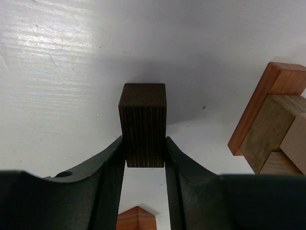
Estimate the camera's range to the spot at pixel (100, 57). The spot at pixel (100, 57) has a depth from the camera of 12 cm.
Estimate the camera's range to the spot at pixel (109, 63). The spot at pixel (109, 63) has a depth from the camera of 13 cm.
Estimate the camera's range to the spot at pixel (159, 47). The spot at pixel (159, 47) has a depth from the camera of 12 cm.
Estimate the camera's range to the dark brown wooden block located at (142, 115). The dark brown wooden block located at (142, 115) has a depth from the camera of 12 cm.
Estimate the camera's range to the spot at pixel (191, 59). The spot at pixel (191, 59) has a depth from the camera of 13 cm.
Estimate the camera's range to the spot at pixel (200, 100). The spot at pixel (200, 100) has a depth from the camera of 15 cm.
